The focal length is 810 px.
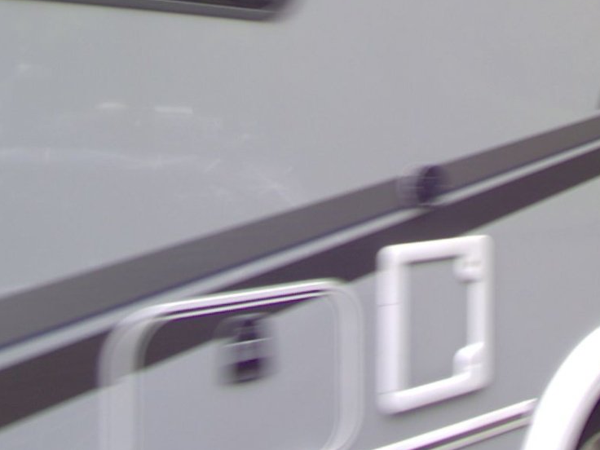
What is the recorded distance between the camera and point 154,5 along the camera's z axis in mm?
1664

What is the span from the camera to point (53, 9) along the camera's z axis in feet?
4.50

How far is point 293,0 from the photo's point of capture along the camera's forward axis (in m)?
1.71

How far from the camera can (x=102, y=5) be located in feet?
4.71

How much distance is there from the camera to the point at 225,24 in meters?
1.54

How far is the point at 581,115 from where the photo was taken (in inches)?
87.8

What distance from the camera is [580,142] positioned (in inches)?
85.5

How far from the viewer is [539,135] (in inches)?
80.1

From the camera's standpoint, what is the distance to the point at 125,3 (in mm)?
1443
